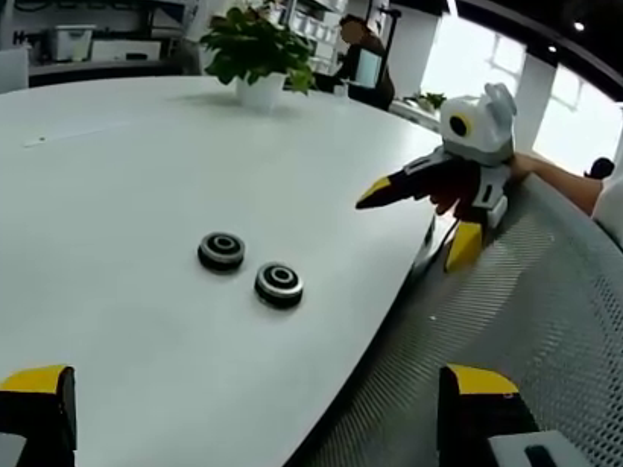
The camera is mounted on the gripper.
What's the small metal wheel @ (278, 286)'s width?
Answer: 3.9 cm
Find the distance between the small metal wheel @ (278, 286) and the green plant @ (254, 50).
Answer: 77.4 cm
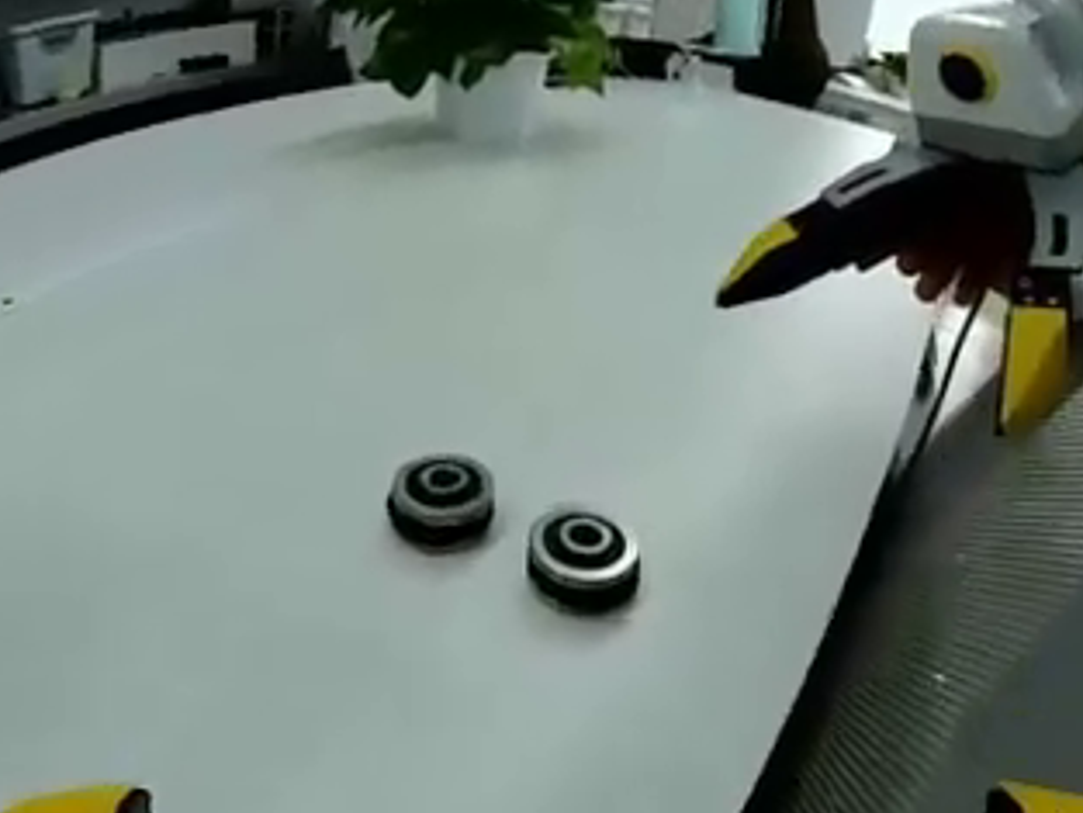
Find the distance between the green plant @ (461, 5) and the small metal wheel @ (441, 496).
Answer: 73.9 cm
